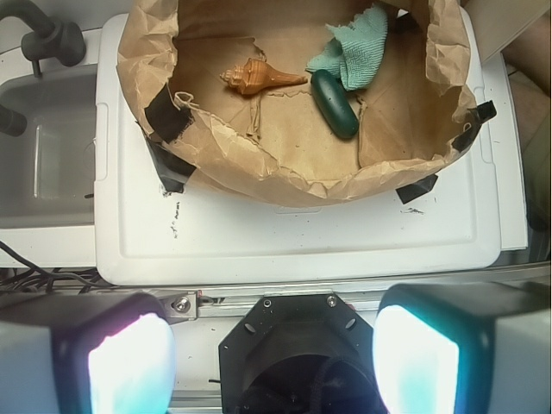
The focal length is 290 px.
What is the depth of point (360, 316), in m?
0.261
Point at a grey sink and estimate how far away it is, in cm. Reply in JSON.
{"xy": [43, 155], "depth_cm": 37.5}
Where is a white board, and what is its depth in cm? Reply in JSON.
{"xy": [293, 237], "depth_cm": 28.2}
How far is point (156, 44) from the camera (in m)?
0.191
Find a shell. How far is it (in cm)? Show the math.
Position in the image: (260, 78)
Opposite edges: (259, 59), (266, 89)
Span in pixels = √((266 - 259)² + (89 - 59)²) = 31 px
Actual span ≈ 2.8 cm
Distance from the camera = focal length × actual span / span in pixels = 290 × 2.8 / 31 = 26.2 cm
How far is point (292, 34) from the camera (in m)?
0.291
